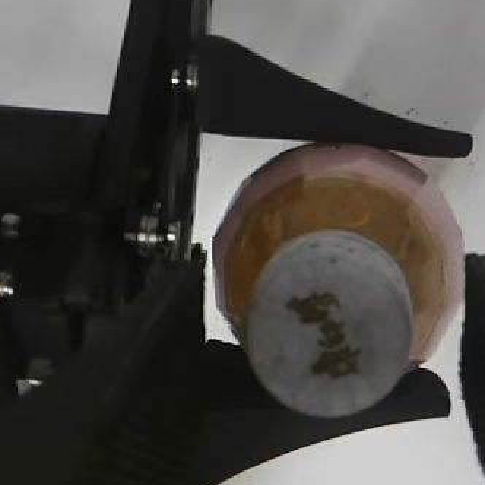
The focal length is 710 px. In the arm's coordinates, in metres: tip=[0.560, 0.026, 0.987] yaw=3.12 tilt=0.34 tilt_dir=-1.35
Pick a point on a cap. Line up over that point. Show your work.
Cap: at (325, 341)
Where the gripper would land: (335, 312)
Error right in the picture ≈ -0.002 m
Error up in the picture ≈ -0.004 m
Picture right, in the arm's axes = (cos(yaw), sin(yaw)) = (cos(3.12), sin(3.12)) = (-1.000, 0.022)
Picture up, in the arm's axes = (-sin(yaw), cos(yaw)) = (-0.022, -1.000)
Move = error right · picture right + error up · picture up = -0.002 · (-1.000, 0.022) + (-0.004) · (-0.022, -1.000) = (0.002, 0.004) m
New position = tip + move = (0.560, 0.026) + (0.002, 0.004) = (0.562, 0.030) m
Distance to move = √(0.002² + 0.004²) = 0.004 m
Lined up before moving (within 0.02 m)? 0.004 < 0.02, so yes
